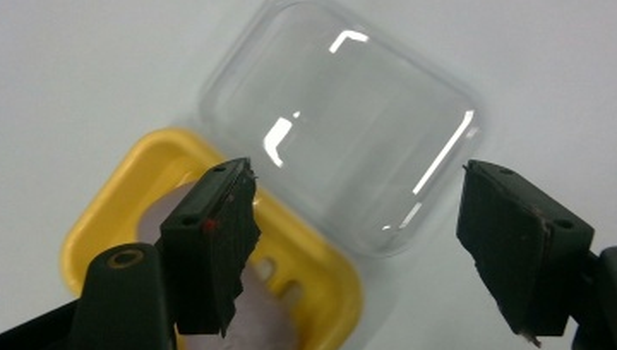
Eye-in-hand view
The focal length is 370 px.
Could you tell me how far apart the tray near column 122, row 218 and the lid near column 338, row 114 really are? A rough figure will do. 121mm
Work out how far pixel column 448, row 225 is from the camera's viewpoint. A rough figure will do. 181mm
Is it more than 400mm from the camera to the tray near column 122, row 218? No
Let me know whether the lid near column 338, row 114 is farther from the camera than 100mm. Yes
What's the depth to pixel column 470, row 103? A rough figure will do. 184mm
